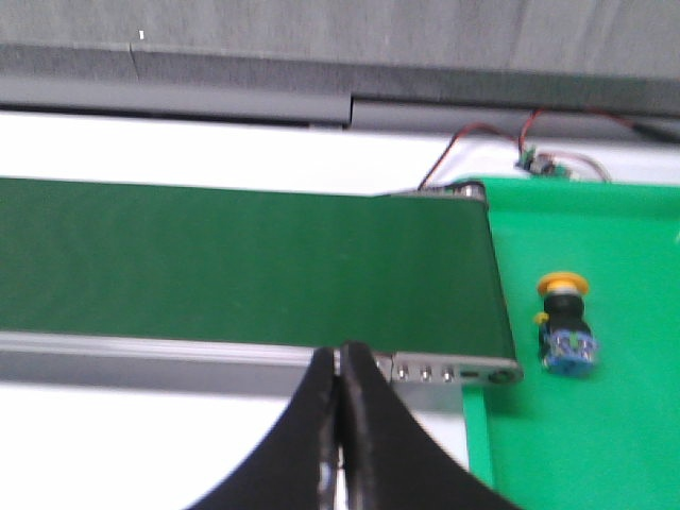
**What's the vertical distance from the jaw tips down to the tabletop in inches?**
9.4

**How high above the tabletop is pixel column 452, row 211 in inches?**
2.6

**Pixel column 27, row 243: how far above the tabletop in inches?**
2.7

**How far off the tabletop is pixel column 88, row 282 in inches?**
2.6

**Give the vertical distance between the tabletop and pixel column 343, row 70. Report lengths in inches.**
3.1

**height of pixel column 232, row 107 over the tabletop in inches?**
0.8

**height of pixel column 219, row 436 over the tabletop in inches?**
0.0

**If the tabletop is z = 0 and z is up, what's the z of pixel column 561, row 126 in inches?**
0.8

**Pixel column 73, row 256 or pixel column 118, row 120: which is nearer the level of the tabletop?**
pixel column 118, row 120

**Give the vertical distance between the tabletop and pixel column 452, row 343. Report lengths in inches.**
2.7

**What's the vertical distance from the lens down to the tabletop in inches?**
13.7

